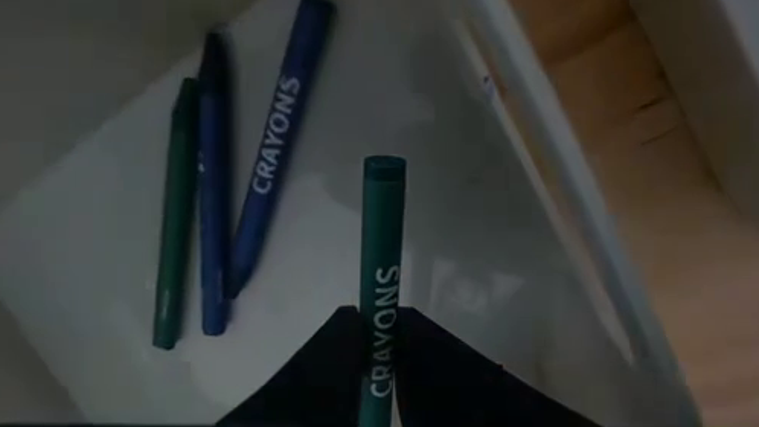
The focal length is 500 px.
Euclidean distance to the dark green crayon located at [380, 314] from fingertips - 15 millimetres
